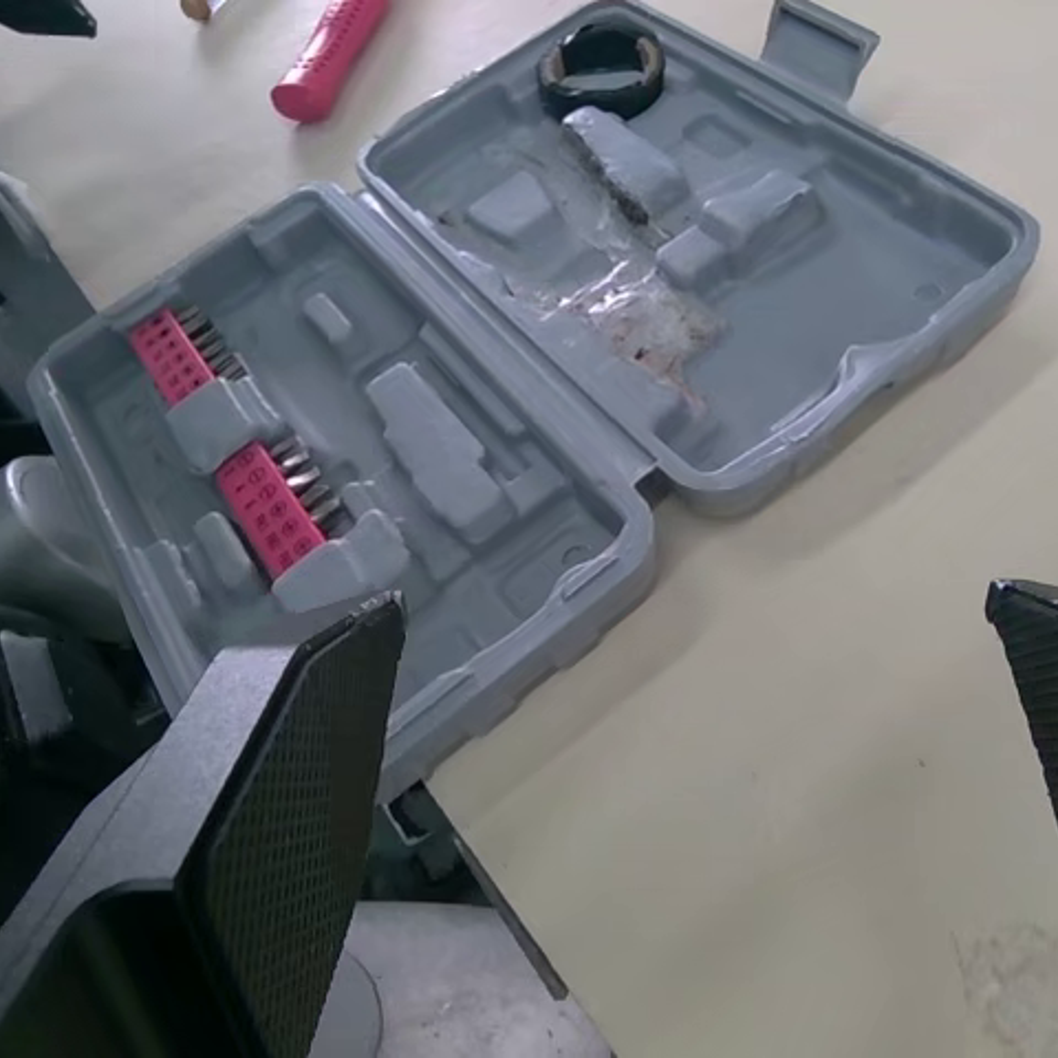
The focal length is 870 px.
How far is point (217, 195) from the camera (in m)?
0.345
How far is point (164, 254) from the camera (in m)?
0.330
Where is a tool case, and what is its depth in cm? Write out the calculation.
Position in the image: (565, 320)
Opposite edges: (136, 638), (843, 107)
Size in the image = sqrt((843 - 136)^2 + (638 - 107)^2) = 884 px
Real size: about 25.0 cm
Distance = focal length * real size / size in the image = 870 * 25.0 / 884 = 24.6 cm
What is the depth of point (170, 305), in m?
0.284
